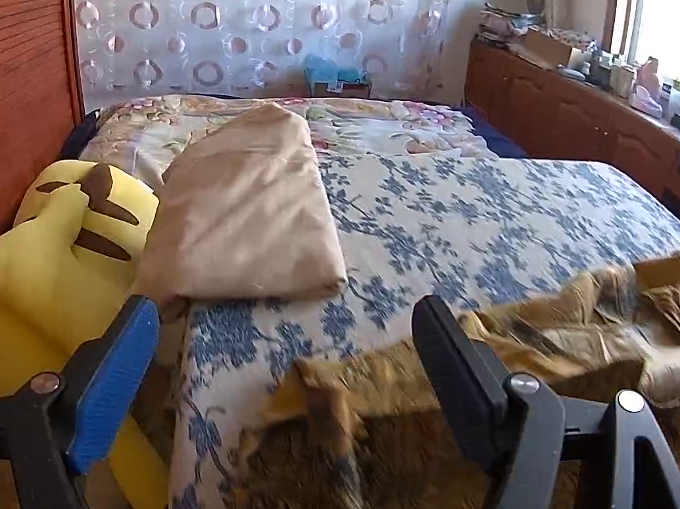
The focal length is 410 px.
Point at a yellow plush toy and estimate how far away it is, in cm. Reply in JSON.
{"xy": [54, 280], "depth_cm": 34.3}
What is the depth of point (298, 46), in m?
2.048
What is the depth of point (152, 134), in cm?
115.2
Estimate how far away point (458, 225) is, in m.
0.371
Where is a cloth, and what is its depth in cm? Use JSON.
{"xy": [244, 224], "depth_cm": 31.3}
